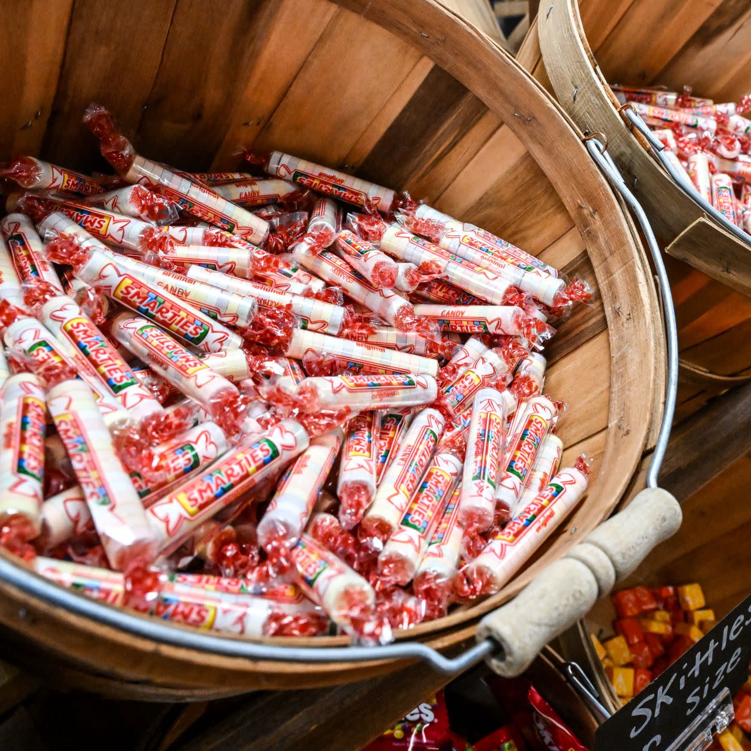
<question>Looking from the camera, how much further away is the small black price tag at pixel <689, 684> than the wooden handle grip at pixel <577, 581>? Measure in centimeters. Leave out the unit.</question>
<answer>9.8</answer>
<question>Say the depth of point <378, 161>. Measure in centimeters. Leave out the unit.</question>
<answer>53.9</answer>
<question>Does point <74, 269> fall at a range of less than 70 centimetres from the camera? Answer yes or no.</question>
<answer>yes</answer>
